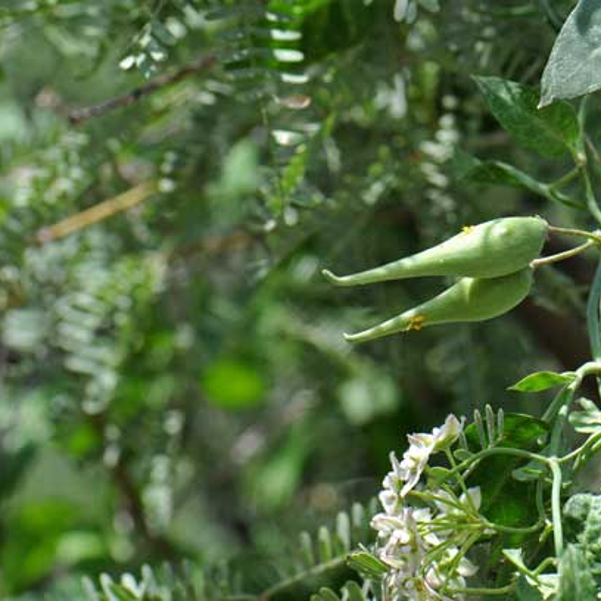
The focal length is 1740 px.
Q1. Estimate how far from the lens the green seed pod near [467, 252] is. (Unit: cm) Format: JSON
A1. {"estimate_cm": 50.9}

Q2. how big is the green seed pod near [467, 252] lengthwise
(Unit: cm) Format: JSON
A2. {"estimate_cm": 6.5}

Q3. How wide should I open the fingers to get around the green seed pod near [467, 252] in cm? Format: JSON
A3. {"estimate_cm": 1.3}

